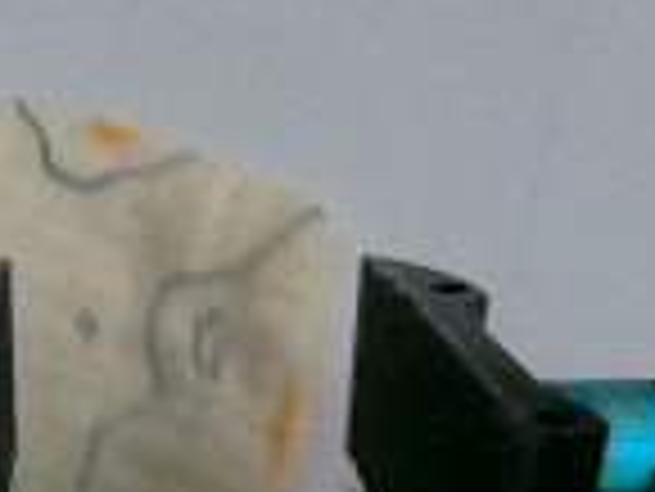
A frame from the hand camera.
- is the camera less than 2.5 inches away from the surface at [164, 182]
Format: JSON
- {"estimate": false}
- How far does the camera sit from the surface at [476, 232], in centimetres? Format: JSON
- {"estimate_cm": 15.8}
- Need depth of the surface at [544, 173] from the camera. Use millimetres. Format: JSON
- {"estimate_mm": 167}
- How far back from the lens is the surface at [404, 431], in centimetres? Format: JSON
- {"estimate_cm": 9.5}
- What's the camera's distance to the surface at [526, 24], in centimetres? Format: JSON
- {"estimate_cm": 18.5}
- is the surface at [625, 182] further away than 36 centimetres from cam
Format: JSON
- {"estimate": false}
